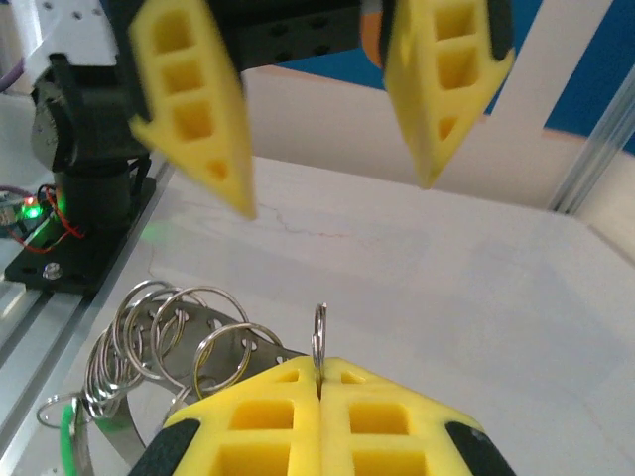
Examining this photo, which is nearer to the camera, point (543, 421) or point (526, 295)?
point (543, 421)

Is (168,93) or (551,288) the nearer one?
(168,93)

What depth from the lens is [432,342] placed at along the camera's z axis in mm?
358

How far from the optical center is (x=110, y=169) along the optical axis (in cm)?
34.1

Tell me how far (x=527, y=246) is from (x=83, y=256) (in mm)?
566

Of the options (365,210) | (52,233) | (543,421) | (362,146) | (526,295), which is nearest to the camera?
(543,421)

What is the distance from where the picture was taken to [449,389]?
318 millimetres

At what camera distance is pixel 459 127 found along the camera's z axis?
106 millimetres

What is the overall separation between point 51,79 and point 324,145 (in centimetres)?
45.3

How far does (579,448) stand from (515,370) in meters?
0.072

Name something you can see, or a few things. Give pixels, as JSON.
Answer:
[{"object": "keyring", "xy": [318, 335]}]

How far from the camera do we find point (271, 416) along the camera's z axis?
7.3cm

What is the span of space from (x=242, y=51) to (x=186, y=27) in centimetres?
5.0

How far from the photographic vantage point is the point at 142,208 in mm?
420

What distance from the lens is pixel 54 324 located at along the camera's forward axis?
283 millimetres

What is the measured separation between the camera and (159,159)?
531mm

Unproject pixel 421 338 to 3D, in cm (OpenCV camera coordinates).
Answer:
(9.8, 9.3, 36.0)

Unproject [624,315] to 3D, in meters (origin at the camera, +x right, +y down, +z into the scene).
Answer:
(0.379, 0.096, 0.474)
